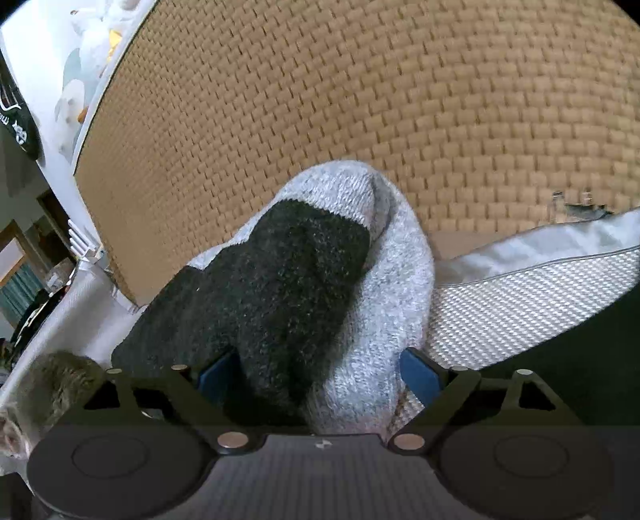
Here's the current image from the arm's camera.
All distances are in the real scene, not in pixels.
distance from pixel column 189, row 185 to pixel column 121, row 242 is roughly 36cm
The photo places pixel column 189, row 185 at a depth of 35cm.
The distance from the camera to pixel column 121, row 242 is 57cm.
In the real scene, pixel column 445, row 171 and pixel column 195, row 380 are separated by 22cm, point to point.
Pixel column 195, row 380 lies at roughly 9cm from the camera.
